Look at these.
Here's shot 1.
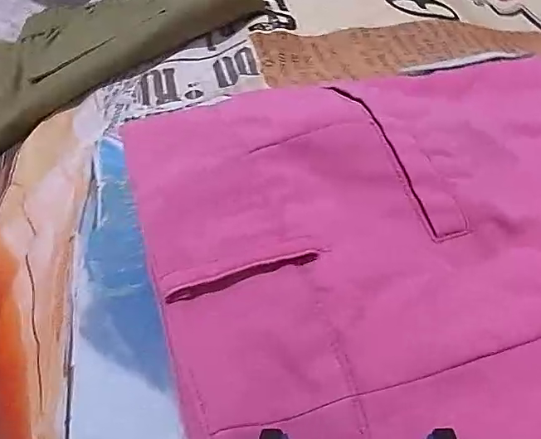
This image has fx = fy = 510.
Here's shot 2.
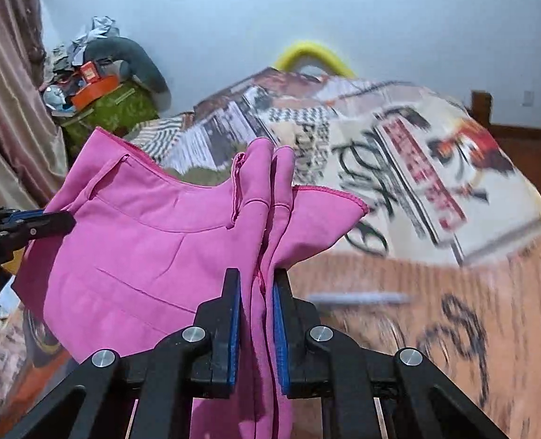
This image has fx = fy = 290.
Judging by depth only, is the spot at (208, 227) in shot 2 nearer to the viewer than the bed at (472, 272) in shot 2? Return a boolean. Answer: True
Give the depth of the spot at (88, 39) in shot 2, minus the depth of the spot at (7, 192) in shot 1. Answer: 88.6 centimeters
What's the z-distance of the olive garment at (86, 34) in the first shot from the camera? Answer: 39.8 centimeters
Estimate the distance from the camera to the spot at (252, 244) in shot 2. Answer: 13.0 centimeters
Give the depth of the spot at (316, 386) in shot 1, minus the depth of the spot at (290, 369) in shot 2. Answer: 6.4 centimeters
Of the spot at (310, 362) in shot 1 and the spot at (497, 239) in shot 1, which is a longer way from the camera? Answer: The spot at (497, 239) in shot 1
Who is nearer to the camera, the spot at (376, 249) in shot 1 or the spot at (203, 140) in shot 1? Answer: The spot at (376, 249) in shot 1
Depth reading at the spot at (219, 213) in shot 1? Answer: 17.8 centimeters
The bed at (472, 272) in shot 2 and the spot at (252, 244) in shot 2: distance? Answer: 28.5 centimeters
